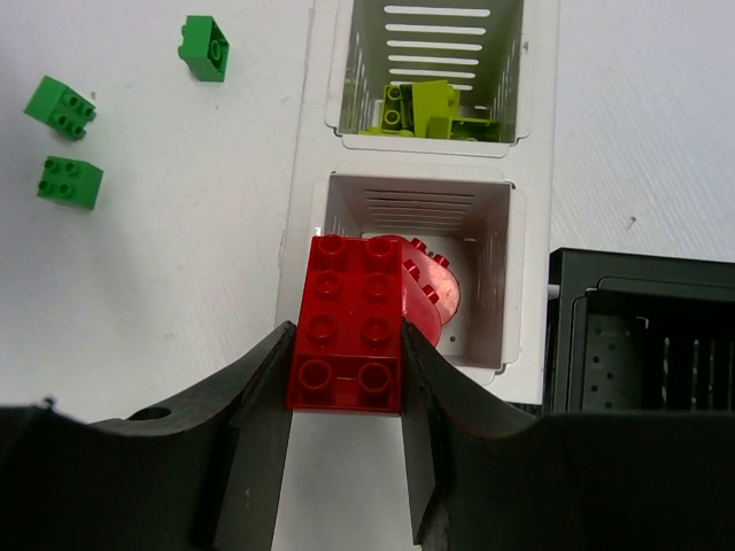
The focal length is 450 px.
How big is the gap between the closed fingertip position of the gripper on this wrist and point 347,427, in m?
0.173

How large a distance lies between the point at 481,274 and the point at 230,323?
180 millimetres

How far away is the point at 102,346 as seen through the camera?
0.323 metres

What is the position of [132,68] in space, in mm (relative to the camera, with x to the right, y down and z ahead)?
(-184, -167, 348)

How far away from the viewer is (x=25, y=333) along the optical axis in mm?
329

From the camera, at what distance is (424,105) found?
23.7 cm

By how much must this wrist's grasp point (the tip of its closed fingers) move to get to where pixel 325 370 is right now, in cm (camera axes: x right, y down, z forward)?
(-0.6, 0.8, -2.3)

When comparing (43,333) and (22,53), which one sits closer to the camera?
(43,333)

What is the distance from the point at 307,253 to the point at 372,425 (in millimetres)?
162

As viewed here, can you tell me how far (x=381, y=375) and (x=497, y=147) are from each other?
0.108 metres

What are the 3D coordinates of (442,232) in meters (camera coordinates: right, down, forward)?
(0.045, -0.030, 0.270)

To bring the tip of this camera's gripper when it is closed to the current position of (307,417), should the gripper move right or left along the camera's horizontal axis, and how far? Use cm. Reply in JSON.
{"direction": "left", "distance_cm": 3.5}

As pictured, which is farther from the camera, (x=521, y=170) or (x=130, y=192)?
(x=130, y=192)

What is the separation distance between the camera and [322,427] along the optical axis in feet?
0.994

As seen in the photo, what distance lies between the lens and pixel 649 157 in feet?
1.004

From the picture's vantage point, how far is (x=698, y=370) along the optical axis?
0.216m

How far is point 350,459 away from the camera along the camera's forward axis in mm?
299

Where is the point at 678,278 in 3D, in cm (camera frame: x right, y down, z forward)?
(11.9, -0.1, 17.1)

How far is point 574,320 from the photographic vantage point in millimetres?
171

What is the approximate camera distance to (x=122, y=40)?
35.2 centimetres

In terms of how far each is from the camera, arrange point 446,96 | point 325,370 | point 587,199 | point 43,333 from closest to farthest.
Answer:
1. point 325,370
2. point 446,96
3. point 587,199
4. point 43,333

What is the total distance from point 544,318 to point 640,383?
14.1 centimetres

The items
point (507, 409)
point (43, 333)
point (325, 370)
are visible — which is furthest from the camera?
point (43, 333)

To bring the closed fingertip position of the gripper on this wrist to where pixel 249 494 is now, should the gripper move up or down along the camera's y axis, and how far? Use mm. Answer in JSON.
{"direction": "down", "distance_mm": 24}

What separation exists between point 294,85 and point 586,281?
259mm

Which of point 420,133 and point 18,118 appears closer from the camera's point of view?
point 420,133

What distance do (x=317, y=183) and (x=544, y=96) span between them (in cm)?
10.0
